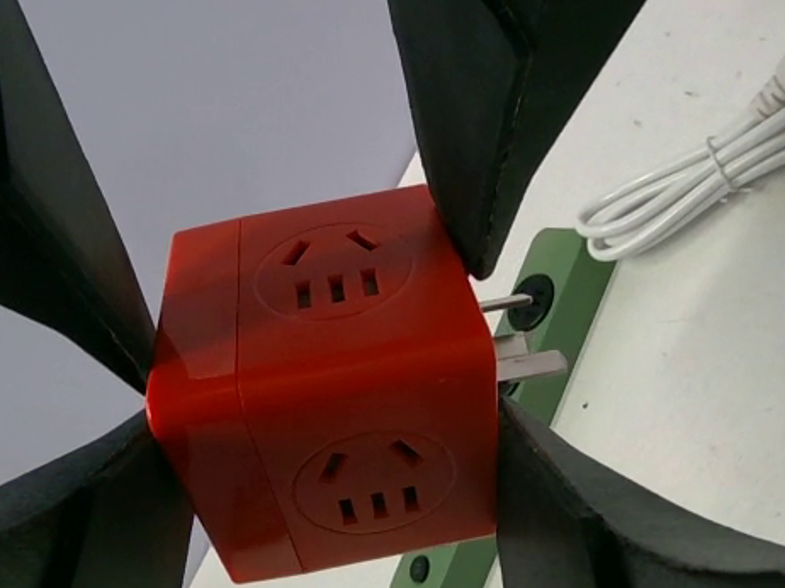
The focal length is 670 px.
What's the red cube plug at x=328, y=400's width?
roughly 5.8 centimeters
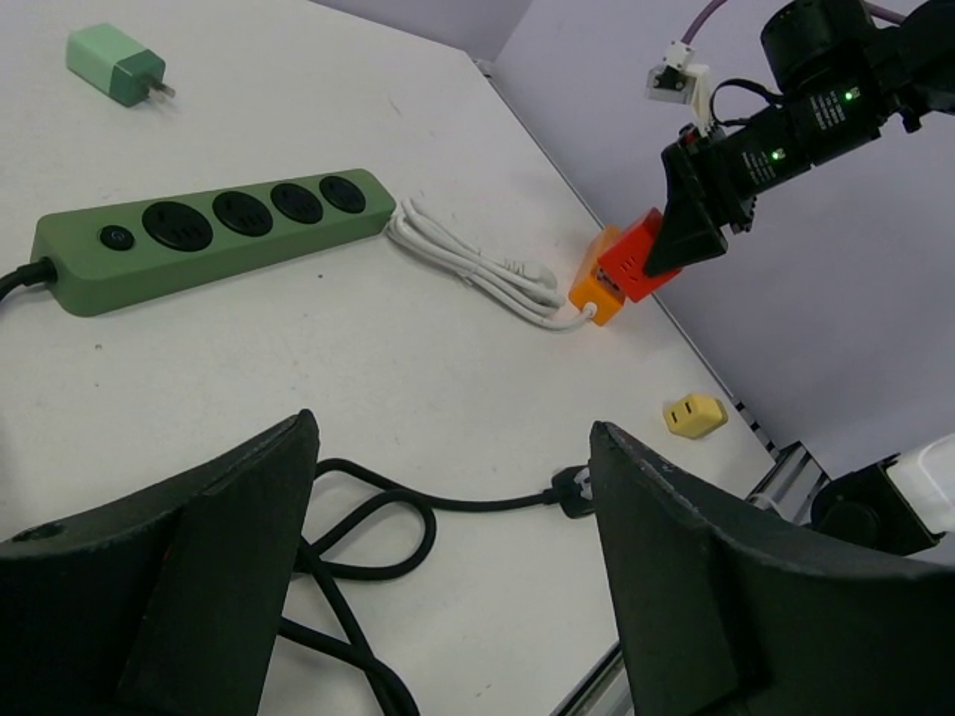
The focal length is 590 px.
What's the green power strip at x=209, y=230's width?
roughly 5.3 centimeters
